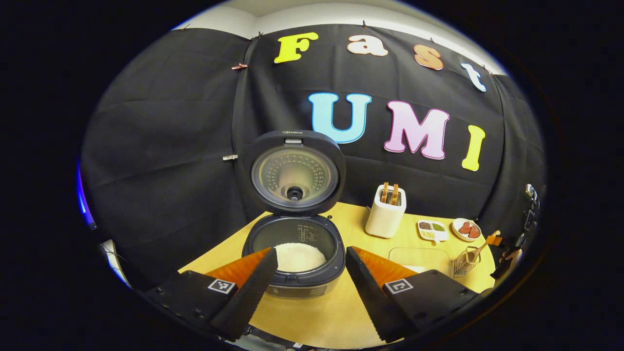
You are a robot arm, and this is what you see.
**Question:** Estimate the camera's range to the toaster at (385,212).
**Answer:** 48.5 cm

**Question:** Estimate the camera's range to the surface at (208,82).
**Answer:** 60.8 cm

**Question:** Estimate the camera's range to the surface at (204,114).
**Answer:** 67.4 cm

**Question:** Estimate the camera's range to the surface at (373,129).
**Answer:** 74.5 cm

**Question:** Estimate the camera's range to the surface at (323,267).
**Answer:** 26.1 cm

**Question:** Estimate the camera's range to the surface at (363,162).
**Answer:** 80.8 cm

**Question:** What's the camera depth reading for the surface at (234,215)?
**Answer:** 98.2 cm

